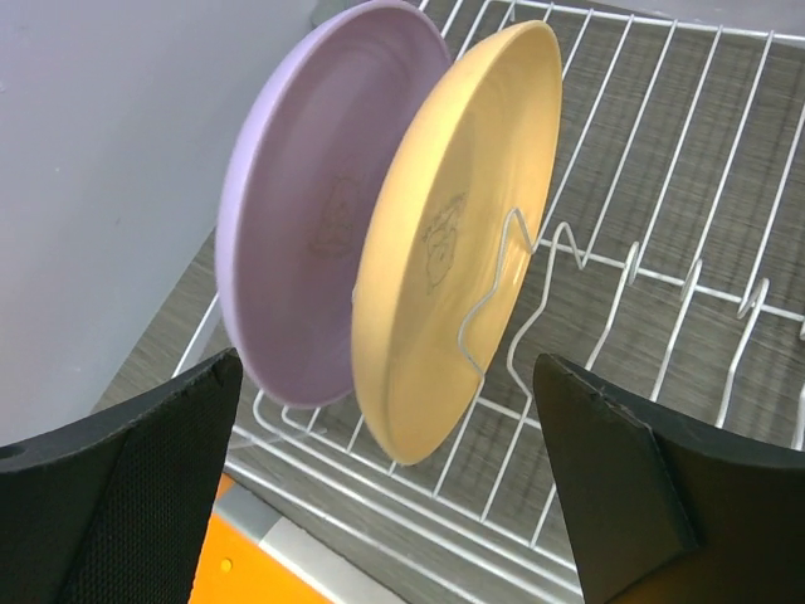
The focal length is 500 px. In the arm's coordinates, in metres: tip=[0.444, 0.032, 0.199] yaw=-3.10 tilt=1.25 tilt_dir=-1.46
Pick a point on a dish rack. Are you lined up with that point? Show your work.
Dish rack: pixel (667, 277)
Where the gripper would land, going straight down: (443, 418)
Error right in the image ≈ 0.136 m
Error up in the image ≈ 0.084 m
Image right, in the arm's axes = (cos(yaw), sin(yaw)) = (cos(-3.10), sin(-3.10)) = (-0.999, -0.042)
Image up, in the arm's axes = (-sin(yaw), cos(yaw)) = (0.042, -0.999)
Move = error right × image right + error up × image up = 0.136 × (-0.999, -0.042) + 0.084 × (0.042, -0.999) = (-0.132, -0.090) m
Target = tip + move = (0.444, 0.032) + (-0.132, -0.090) = (0.312, -0.058) m
Distance to move = √((-0.132)² + (-0.090)²) = 0.160 m
Lined up (within 0.02 m)? 0.160 ≥ 0.02, so no
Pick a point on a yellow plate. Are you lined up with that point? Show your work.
Yellow plate: pixel (473, 160)
Where the gripper would land, going straight down: (443, 418)
Error right in the image ≈ 0.027 m
Error up in the image ≈ 0.114 m
Image right, in the arm's axes = (cos(yaw), sin(yaw)) = (cos(-3.10), sin(-3.10)) = (-0.999, -0.042)
Image up, in the arm's axes = (-sin(yaw), cos(yaw)) = (0.042, -0.999)
Move = error right × image right + error up × image up = 0.027 × (-0.999, -0.042) + 0.114 × (0.042, -0.999) = (-0.022, -0.115) m
Target = tip + move = (0.444, 0.032) + (-0.022, -0.115) = (0.422, -0.083) m
Distance to move = √((-0.022)² + (-0.115)²) = 0.117 m
Lined up (within 0.02 m)? 0.117 ≥ 0.02, so no
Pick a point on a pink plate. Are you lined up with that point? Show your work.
Pink plate: pixel (328, 120)
Where the gripper would land, going straight down: (443, 418)
Error right in the image ≈ -0.035 m
Error up in the image ≈ 0.121 m
Image right, in the arm's axes = (cos(yaw), sin(yaw)) = (cos(-3.10), sin(-3.10)) = (-0.999, -0.042)
Image up, in the arm's axes = (-sin(yaw), cos(yaw)) = (0.042, -0.999)
Move = error right × image right + error up × image up = -0.035 × (-0.999, -0.042) + 0.121 × (0.042, -0.999) = (0.040, -0.119) m
Target = tip + move = (0.444, 0.032) + (0.040, -0.119) = (0.484, -0.087) m
Distance to move = √(0.040² + (-0.119)²) = 0.126 m
Lined up (within 0.02 m)? 0.126 ≥ 0.02, so no
